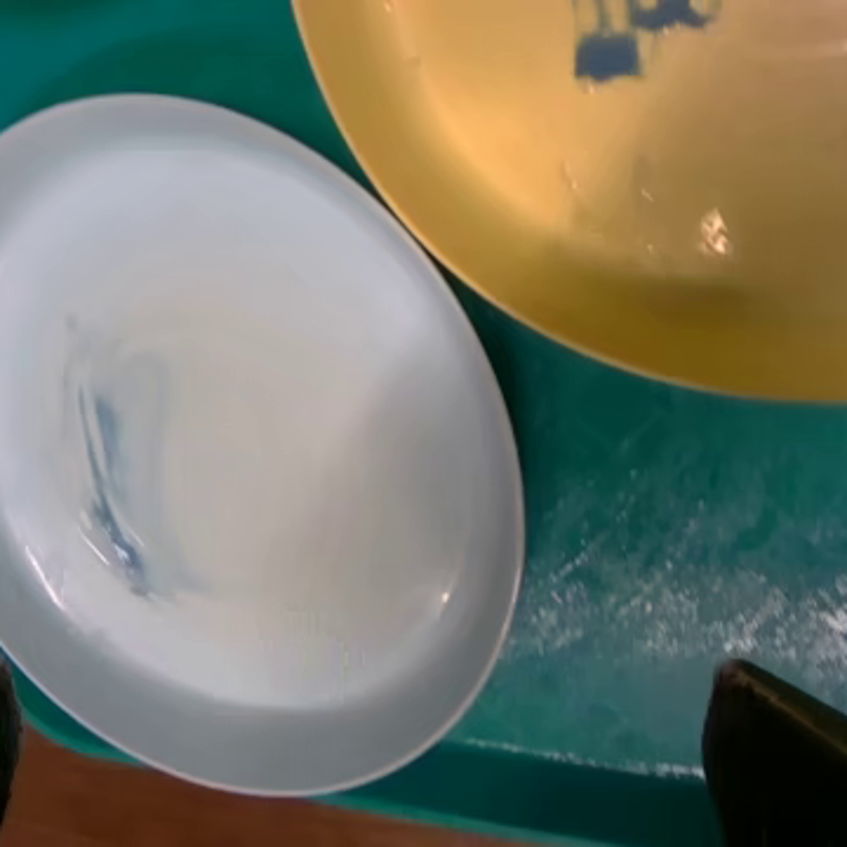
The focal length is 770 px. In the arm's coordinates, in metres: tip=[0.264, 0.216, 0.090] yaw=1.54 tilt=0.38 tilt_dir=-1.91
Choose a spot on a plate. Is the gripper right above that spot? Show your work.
Plate: pixel (210, 448)
Spot straight below the gripper: (498, 466)
Error right in the image ≈ -0.080 m
Error up in the image ≈ -0.009 m (measured in the arm's xy plane; from this camera angle, the point appears above the landing spot)
Image right, in the arm's axes = (cos(yaw), sin(yaw)) = (cos(1.54), sin(1.54)) = (0.031, 1.000)
Image up, in the arm's axes = (-sin(yaw), cos(yaw)) = (-1.000, 0.031)
Move = error right × image right + error up × image up = -0.080 × (0.031, 1.000) + (-0.009) × (-1.000, 0.031) = (0.007, -0.080) m
Goal = tip + move = (0.264, 0.216) + (0.007, -0.080) = (0.271, 0.136) m
Distance to move = √(0.007² + (-0.080)²) = 0.080 m
Lined up (within 0.02 m)? 0.080 ≥ 0.02, so no
